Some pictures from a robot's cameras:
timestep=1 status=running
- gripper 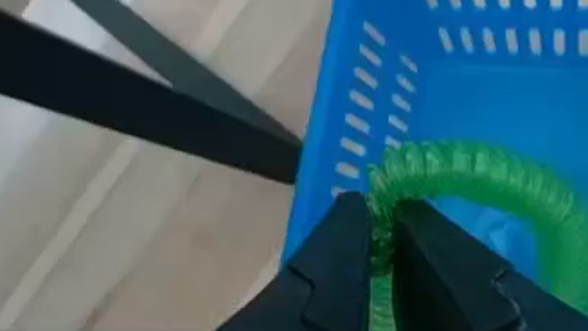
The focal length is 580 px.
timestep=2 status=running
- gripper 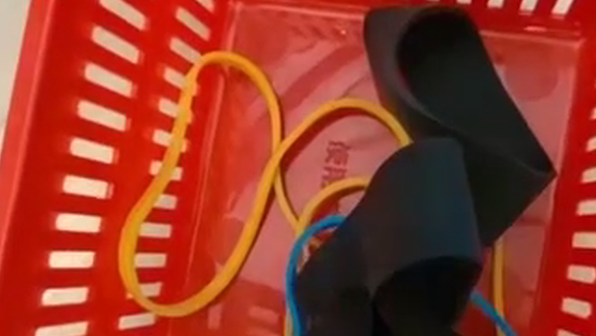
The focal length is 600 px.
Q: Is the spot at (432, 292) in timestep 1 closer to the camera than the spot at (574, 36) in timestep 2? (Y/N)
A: Y.
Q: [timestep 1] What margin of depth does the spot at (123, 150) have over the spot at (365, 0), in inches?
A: 3.7
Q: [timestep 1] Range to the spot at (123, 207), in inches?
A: 10.1
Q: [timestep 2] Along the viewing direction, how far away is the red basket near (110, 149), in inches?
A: 4.9
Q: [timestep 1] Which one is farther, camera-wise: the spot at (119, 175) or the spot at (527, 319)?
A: spot at (119, 175)
